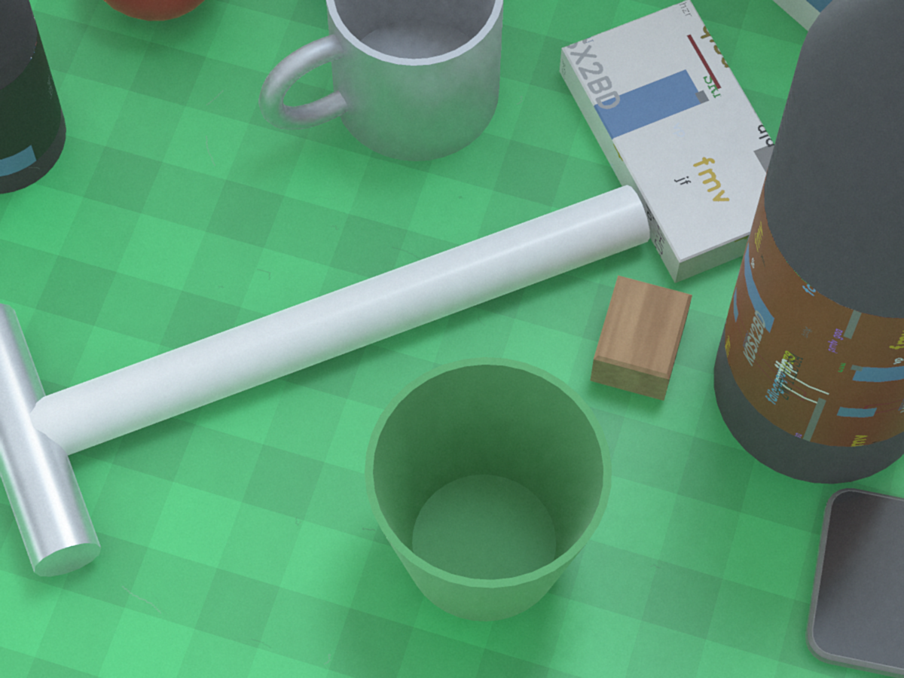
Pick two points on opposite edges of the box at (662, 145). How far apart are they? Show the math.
Physical size ≈ 6.4 cm
Edge pixels: (615, 172), (747, 99)
Size in the image = √((747 - 615)² + (172 - 99)²) = 151 px
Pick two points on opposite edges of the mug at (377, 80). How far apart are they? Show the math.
Physical size ≈ 10.1 cm
Edge pixels: (265, 80), (499, 80)
Size in the image = 499 - 265 = 234 px
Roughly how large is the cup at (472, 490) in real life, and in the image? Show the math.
Physical size ≈ 9.0 cm
Edge pixels: (408, 571), (562, 381)
Size in the image = √((562 - 408)² + (571 - 381)²) = 245 px
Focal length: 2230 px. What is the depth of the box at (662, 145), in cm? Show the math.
Depth = focal length × physical size / size in the image = 2230 × 6.4 / 151 = 94.5 cm
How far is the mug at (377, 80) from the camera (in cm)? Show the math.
Depth = focal length × physical size / size in the image = 2230 × 10.1 / 234 = 96.3 cm
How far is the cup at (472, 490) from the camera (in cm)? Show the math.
Depth = focal length × physical size / size in the image = 2230 × 9.0 / 245 = 81.9 cm
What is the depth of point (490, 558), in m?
0.872
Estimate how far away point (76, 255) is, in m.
0.931
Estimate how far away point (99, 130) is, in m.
0.956
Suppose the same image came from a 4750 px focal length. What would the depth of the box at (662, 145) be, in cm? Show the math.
Depth = focal length × physical size / size in the image = 4750 × 6.4 / 151 = 201.3 cm
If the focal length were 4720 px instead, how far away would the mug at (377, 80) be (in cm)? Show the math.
Depth = focal length × physical size / size in the image = 4720 × 10.1 / 234 = 203.7 cm
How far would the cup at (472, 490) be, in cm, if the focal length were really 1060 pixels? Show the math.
Depth = focal length × physical size / size in the image = 1060 × 9.0 / 245 = 38.9 cm
